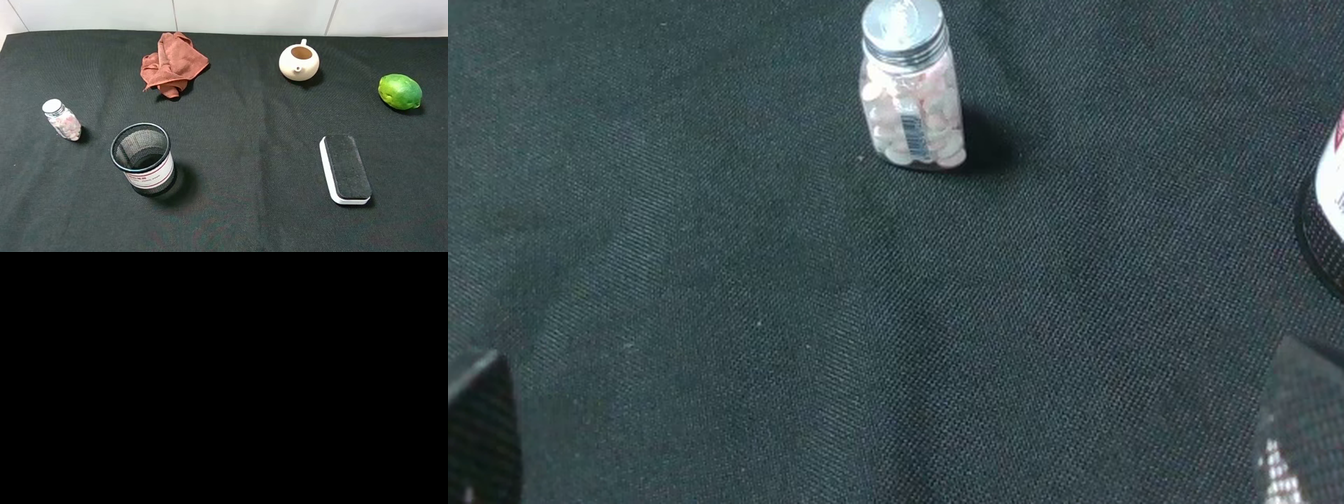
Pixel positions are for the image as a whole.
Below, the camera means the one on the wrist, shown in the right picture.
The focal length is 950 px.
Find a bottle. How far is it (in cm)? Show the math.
Location: (911, 88)
Edges: (859, 89), (954, 72)
Span in the image = √((954 - 859)² + (89 - 72)²) = 97 px
True span ≈ 4.0 cm
Depth = focal length · true span / span in the image = 950 · 4.0 / 97 = 39.2 cm
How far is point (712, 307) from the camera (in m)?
0.395
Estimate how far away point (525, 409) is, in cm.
38.4
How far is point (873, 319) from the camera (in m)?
0.381
